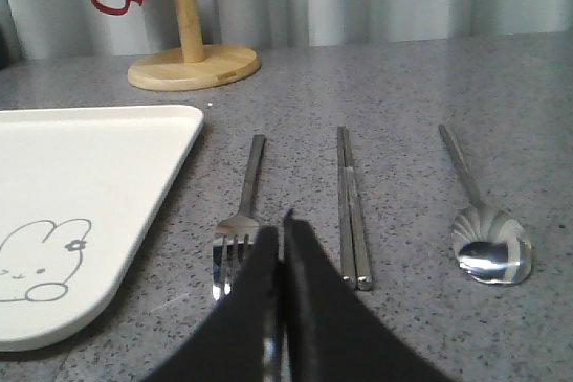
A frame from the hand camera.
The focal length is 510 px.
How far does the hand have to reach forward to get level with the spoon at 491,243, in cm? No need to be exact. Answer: Close to 12 centimeters.
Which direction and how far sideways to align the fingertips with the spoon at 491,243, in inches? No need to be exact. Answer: 4 inches right, approximately.
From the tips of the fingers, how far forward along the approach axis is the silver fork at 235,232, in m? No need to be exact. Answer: Around 0.14 meters forward.
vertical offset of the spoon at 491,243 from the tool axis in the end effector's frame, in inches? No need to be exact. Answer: Go 3 inches down.
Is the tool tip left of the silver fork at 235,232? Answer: No.
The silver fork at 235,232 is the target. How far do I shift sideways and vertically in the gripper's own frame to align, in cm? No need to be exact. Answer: Go 3 centimeters left and 8 centimeters down.
